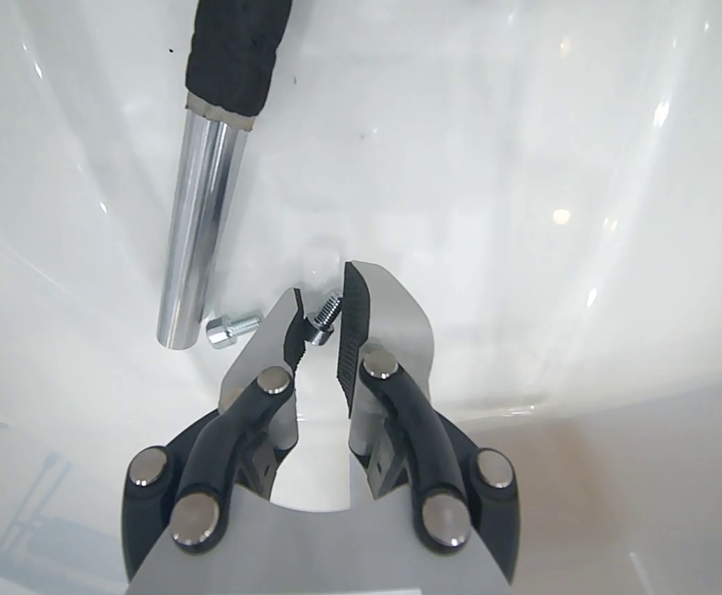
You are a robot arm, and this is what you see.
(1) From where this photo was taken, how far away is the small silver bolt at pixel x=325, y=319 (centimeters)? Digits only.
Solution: 13.3
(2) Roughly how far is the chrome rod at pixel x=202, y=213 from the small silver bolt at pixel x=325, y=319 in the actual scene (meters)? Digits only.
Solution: 0.060
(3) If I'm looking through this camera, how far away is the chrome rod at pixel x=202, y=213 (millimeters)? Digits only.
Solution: 100
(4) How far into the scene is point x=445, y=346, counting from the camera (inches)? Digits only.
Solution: 6.2
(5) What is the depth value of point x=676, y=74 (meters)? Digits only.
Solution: 0.088
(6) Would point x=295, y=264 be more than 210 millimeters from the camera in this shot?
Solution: Nope.
